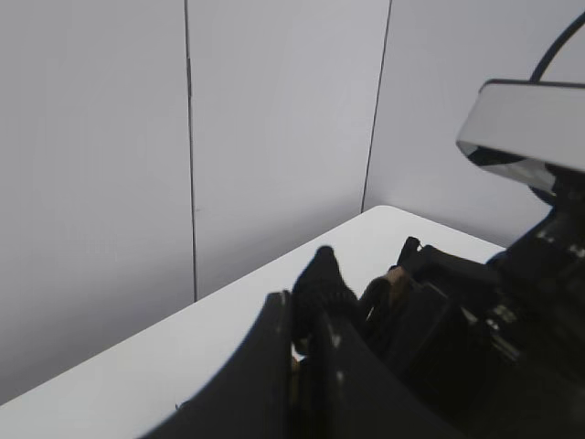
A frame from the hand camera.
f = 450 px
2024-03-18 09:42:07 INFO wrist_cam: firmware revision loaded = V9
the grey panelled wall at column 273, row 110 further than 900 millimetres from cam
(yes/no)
no
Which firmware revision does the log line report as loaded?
Revision V9
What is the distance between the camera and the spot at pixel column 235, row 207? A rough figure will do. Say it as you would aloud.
seven hundred twenty-four millimetres
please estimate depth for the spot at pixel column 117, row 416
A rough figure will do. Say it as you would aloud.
three hundred ninety-six millimetres
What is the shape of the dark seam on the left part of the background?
A straight, near-vertical line
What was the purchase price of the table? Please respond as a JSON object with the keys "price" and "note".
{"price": null, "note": "The purchase price cannot be determined from the photo."}
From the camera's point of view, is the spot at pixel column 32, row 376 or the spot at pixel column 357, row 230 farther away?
the spot at pixel column 357, row 230
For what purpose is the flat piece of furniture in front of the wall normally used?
It is normally used as a surface on which to place objects or carry out work.
